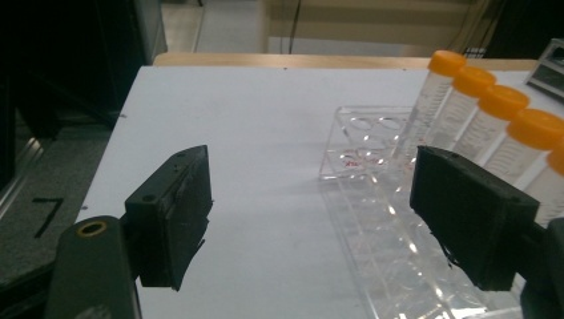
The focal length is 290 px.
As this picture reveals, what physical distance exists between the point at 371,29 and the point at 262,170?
5.046 feet

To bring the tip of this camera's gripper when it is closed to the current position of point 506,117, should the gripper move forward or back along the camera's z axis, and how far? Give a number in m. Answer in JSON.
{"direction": "forward", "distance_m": 0.035}

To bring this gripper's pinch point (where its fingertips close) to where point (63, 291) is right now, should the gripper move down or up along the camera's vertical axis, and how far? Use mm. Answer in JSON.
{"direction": "down", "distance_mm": 20}

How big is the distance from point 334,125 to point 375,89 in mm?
124

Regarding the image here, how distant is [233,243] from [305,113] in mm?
189

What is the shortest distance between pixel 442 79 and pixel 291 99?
0.657 feet

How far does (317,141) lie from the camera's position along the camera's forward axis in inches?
11.92

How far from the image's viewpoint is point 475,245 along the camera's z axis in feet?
0.246

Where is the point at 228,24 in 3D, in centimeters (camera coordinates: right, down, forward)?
(-49.2, -123.8, 263.3)

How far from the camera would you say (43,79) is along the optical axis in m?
1.119

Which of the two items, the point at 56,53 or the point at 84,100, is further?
the point at 84,100

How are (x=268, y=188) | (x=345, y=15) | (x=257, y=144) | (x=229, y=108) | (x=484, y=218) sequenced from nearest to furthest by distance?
(x=484, y=218) → (x=268, y=188) → (x=257, y=144) → (x=229, y=108) → (x=345, y=15)

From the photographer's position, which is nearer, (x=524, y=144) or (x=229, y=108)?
(x=524, y=144)

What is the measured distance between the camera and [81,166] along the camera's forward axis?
1168 mm

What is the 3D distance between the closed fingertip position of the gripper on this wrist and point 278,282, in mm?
109

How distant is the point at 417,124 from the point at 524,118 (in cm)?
8.0

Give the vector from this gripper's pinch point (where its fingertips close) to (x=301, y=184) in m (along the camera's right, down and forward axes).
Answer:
(0.007, 0.020, 0.143)

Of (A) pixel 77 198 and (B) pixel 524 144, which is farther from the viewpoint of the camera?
(A) pixel 77 198

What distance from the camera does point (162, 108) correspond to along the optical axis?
0.321m

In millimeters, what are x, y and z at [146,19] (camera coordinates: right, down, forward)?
(-626, -652, 1330)

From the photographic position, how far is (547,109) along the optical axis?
41.1 cm

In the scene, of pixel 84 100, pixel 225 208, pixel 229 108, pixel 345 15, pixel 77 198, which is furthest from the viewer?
pixel 345 15

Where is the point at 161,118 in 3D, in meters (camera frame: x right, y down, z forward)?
(-0.128, -0.044, 0.307)

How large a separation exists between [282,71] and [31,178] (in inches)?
47.08

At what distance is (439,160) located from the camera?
0.288 feet

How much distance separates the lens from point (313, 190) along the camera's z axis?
251mm

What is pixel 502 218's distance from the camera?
68 mm
